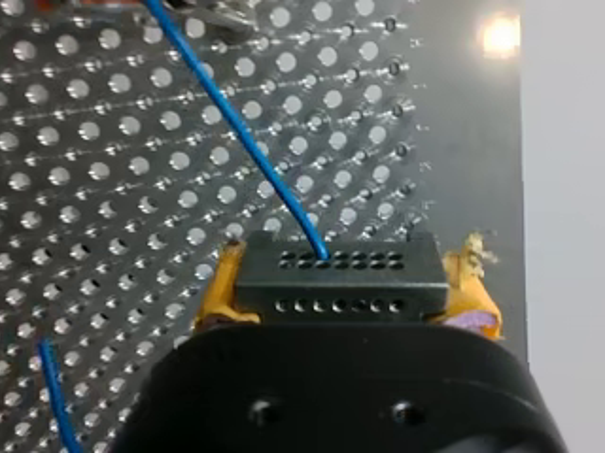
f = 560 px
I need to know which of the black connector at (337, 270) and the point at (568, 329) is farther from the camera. the point at (568, 329)
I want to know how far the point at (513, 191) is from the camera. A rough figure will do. 11 inches
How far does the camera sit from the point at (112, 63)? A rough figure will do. 11 inches
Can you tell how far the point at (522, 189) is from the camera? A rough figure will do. 11 inches
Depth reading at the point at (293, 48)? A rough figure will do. 11 inches
